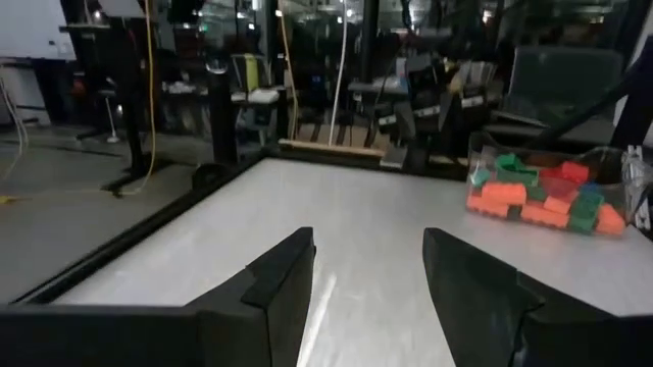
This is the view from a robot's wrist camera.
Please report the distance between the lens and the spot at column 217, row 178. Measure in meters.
0.645 m

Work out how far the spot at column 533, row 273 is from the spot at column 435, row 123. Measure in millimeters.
269 mm

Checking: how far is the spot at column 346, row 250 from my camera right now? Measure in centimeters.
45.7 cm

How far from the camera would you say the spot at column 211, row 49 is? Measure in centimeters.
338.0 cm

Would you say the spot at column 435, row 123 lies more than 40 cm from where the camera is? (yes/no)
yes

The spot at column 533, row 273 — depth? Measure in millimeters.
419 mm

